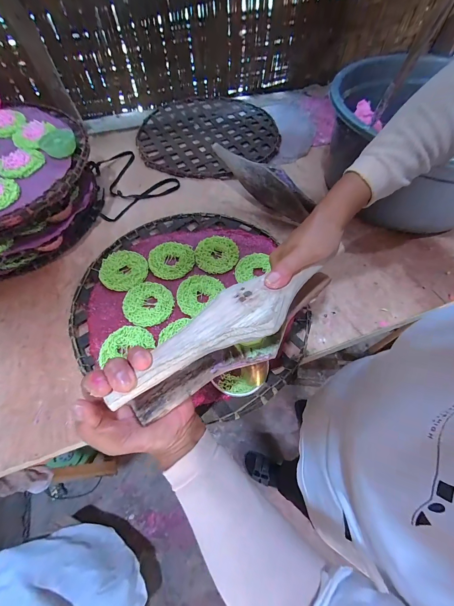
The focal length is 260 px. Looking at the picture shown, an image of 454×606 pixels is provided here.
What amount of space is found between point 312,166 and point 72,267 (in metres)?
0.606

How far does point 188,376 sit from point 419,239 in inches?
21.75

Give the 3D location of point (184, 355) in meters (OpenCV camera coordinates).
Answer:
(-0.035, 0.044, 0.215)

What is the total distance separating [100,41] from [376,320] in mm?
960

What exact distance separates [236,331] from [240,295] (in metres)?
0.039

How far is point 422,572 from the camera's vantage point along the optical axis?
0.165 metres

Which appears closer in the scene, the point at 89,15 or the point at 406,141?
the point at 406,141

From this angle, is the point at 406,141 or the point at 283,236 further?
the point at 283,236

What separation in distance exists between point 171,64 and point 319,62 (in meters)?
0.558

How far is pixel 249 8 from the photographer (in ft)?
2.198

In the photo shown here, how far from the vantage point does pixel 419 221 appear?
525 millimetres

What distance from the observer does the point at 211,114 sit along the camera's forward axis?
29.47 inches

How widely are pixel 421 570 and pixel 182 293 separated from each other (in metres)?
0.382

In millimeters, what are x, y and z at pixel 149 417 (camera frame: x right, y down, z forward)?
(-70, 103, 233)

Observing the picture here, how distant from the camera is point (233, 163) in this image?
50.7cm

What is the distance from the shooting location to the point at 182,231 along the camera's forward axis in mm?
511

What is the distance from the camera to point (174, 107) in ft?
2.537

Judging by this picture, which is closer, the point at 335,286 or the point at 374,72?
the point at 335,286

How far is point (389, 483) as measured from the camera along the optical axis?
8.14 inches

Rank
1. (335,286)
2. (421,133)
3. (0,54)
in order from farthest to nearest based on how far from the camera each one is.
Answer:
1. (0,54)
2. (335,286)
3. (421,133)

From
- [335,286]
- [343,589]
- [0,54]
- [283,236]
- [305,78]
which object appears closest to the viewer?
[343,589]

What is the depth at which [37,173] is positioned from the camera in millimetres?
455

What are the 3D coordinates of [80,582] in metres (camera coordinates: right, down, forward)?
(-0.411, 0.782, 0.723)
